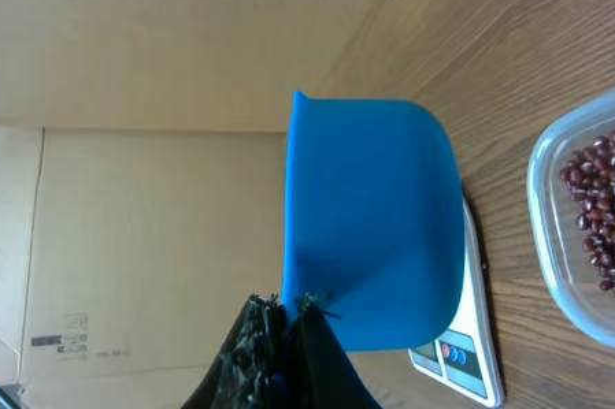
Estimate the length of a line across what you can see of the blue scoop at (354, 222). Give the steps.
Physical span ~ 4.3 cm
Edges: (287, 221), (462, 226)
Apparent span = sqrt((462 - 287)**2 + (226 - 221)**2) = 175 px
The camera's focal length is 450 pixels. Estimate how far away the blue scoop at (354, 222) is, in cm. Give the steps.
Depth = focal length * physical span / apparent span = 450 * 4.3 / 175 = 11.1 cm
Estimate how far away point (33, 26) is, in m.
0.625
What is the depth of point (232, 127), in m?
1.143
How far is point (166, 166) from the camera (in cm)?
114.7
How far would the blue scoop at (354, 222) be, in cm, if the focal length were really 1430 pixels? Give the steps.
Depth = focal length * physical span / apparent span = 1430 * 4.3 / 175 = 35.1 cm
